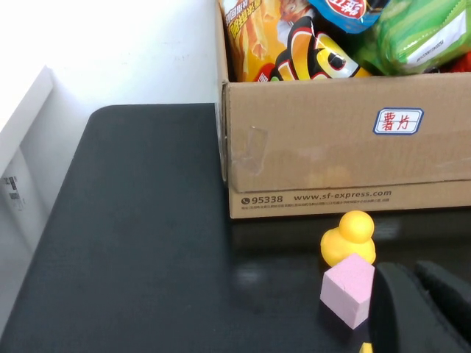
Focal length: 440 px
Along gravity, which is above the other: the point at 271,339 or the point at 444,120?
the point at 444,120

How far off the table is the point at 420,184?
3.8 cm

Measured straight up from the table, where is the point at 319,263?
0.0 cm

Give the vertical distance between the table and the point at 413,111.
12.5 cm

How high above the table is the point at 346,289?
3.7 cm

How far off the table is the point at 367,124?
11.6 cm

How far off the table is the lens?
32.2 cm

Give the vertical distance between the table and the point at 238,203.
3.0 cm

